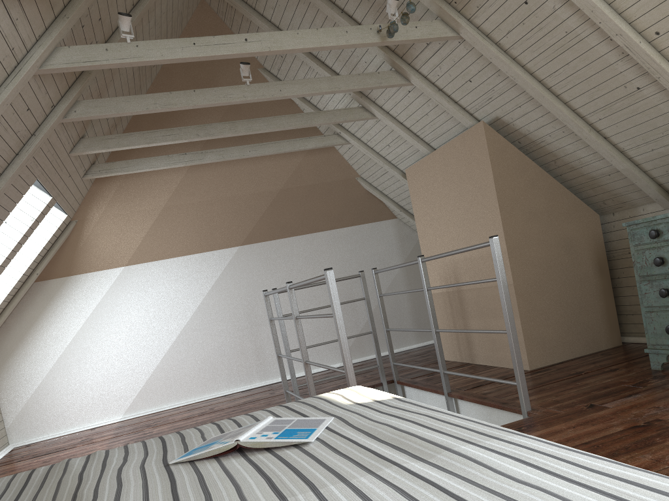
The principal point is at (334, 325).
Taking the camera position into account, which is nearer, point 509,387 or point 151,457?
point 151,457

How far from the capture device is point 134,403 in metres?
4.97

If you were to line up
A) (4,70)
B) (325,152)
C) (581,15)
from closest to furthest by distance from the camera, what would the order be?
(4,70)
(581,15)
(325,152)

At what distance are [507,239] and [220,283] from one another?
269 cm

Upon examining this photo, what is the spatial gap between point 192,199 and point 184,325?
1.10m

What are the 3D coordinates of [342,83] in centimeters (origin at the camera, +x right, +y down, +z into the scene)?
(5, -143, 339)

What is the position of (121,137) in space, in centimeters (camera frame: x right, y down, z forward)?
(-133, -118, 361)

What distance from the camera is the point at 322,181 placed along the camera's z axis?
5.15 metres

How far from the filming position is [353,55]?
3.65m

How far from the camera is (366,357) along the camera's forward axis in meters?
5.56

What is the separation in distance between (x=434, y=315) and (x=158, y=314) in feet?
8.87

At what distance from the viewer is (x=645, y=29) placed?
7.88 ft

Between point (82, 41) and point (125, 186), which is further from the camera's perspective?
point (125, 186)

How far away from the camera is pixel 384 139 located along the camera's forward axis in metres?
4.40

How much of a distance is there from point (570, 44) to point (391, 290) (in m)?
3.18

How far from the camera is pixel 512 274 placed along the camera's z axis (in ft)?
11.5

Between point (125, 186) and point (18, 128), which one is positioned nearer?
point (18, 128)

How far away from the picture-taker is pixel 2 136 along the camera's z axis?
2570mm

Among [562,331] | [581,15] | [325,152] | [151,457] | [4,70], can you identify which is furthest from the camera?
[325,152]

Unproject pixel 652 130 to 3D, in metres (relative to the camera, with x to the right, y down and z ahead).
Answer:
(1.60, -0.98, 2.88)

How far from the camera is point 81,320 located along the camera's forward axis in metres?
4.85

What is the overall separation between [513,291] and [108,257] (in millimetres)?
3303

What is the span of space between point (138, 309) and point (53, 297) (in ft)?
2.22
